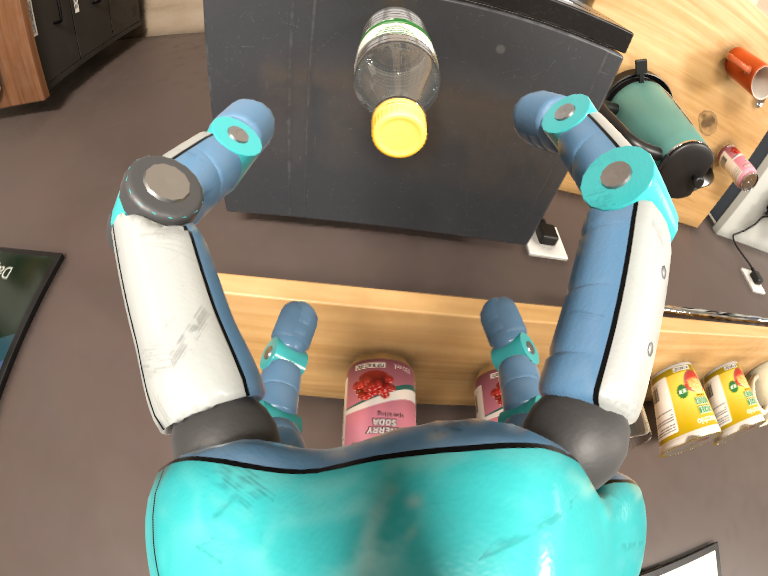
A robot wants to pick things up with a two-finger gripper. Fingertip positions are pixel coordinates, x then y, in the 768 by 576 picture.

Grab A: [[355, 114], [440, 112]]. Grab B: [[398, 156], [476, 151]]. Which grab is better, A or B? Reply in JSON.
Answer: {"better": "A", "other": "misses"}

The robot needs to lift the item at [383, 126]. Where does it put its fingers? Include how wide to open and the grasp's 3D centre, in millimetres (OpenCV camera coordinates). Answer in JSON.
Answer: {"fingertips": [[355, 113], [440, 110]], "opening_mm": 52, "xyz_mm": [9, -108, 224]}

